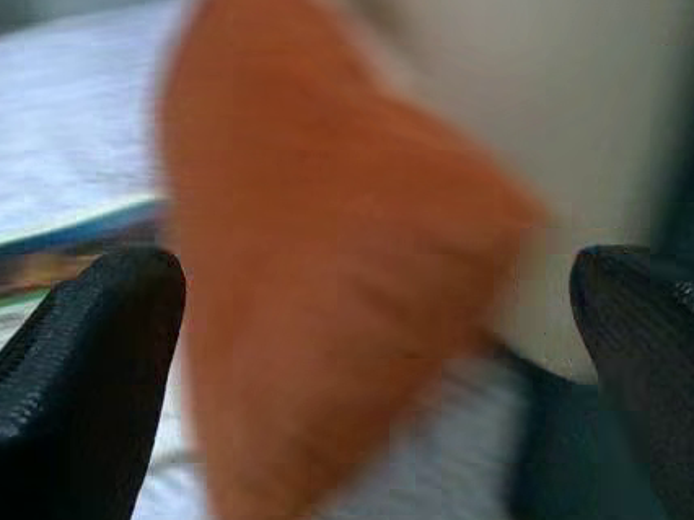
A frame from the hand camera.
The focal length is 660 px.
<question>What's the length of the vector from pixel <341, 52> to the pillow at <320, 277>? Measure in millimeters.</question>
<answer>144mm</answer>
<question>Which object lies further away from the lens, pixel <101, 352> or the pillow at <320, 277>?</question>
<answer>the pillow at <320, 277></answer>
<question>Give me the range from the camera to pixel <176, 489>. Measure in millimeters.</question>
<answer>395mm</answer>
<question>Pixel <341, 52> — depth? Measure in millimeters.</question>
<answer>366mm</answer>
<question>What's the as-the-crow-flies distance from pixel <176, 489> to pixel <101, 352>? Measure in millimeters.</question>
<answer>355mm</answer>
